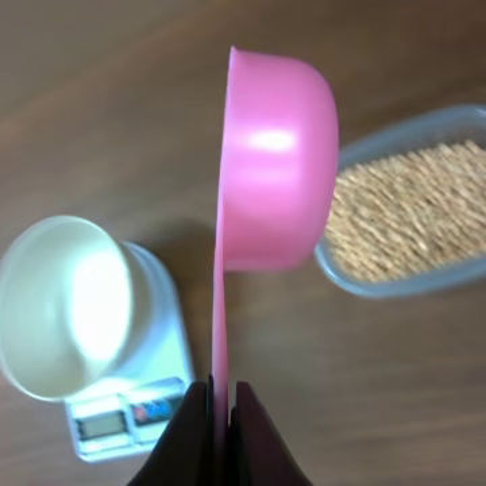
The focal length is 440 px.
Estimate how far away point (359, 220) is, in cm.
34.0
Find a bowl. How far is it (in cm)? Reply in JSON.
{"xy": [459, 123], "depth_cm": 31.7}
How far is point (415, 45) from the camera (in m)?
0.41
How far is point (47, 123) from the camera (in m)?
0.60
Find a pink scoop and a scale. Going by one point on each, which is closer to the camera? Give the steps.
Pink scoop: pixel (278, 150), depth ≈ 10.5 cm
Scale: pixel (123, 409), depth ≈ 44.5 cm
Compare the depths: 10.5 < 44.5
Answer: pink scoop
